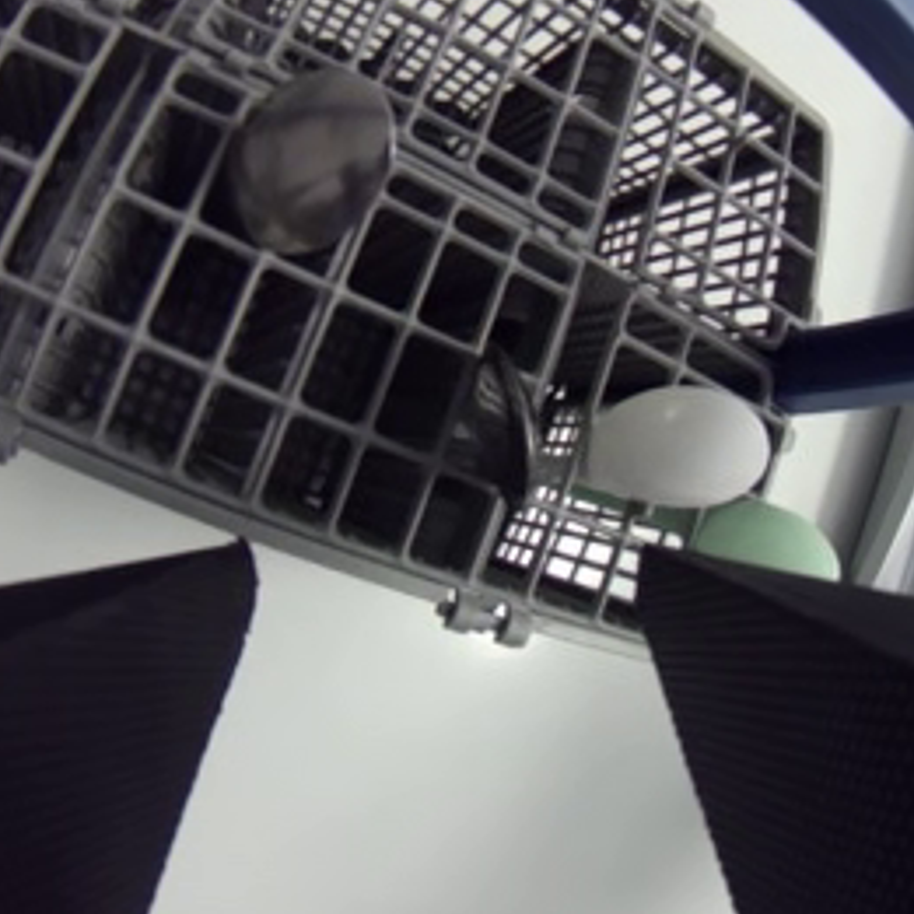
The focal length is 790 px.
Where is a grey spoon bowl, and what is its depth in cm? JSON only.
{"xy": [313, 148], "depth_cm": 12.4}
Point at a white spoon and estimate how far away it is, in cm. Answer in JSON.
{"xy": [674, 446], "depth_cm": 13.7}
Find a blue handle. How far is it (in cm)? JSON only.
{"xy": [898, 33], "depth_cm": 6.1}
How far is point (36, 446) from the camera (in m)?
0.120
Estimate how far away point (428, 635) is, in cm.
26.8
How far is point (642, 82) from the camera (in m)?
0.171
